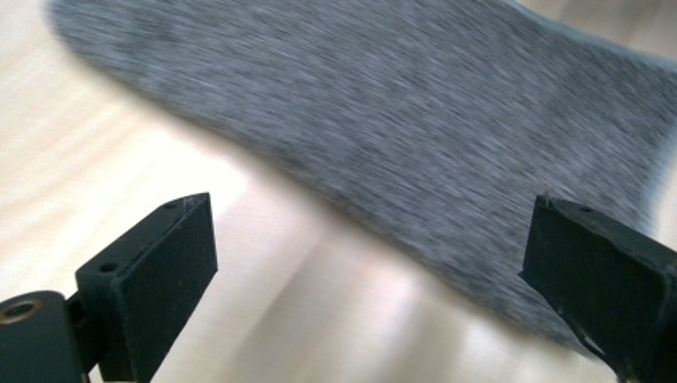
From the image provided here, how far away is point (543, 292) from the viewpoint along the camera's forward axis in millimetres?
88

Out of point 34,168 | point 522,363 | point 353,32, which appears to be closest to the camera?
point 522,363

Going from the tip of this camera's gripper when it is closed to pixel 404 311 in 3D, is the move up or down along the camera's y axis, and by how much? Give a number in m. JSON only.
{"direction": "down", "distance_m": 0.036}

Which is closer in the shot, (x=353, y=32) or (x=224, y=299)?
(x=224, y=299)

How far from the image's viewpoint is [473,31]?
0.599 feet

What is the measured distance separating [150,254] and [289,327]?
0.068 metres

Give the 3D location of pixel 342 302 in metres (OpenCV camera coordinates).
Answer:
(0.001, 0.040, 0.126)

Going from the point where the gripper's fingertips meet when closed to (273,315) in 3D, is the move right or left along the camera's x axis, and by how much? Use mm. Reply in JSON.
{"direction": "left", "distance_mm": 33}

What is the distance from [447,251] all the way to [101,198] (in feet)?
0.461

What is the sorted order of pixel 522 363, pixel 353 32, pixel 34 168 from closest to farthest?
pixel 522 363 → pixel 34 168 → pixel 353 32

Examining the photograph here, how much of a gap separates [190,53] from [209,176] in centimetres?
7.0

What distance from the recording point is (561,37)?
18.6 cm

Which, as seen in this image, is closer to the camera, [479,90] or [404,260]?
[404,260]

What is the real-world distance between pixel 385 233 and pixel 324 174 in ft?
0.116

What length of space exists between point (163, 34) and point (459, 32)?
153 millimetres

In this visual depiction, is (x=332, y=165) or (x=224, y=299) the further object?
(x=332, y=165)

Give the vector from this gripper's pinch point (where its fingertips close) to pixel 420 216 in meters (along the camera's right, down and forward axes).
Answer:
(0.024, 0.002, 0.027)

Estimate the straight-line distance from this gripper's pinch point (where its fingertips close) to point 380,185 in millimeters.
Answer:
34

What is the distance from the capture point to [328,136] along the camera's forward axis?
6.05 inches

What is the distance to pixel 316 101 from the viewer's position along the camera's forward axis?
0.528 feet

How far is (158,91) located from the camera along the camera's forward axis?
0.533ft

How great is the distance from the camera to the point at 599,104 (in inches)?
6.59

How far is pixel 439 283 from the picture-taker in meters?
0.130

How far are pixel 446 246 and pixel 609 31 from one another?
0.163m

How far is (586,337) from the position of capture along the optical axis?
0.249 ft

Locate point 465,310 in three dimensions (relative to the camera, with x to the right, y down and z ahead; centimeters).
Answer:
(4.6, 4.3, 12.6)

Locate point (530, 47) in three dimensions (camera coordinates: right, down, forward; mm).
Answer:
(101, -76, 180)
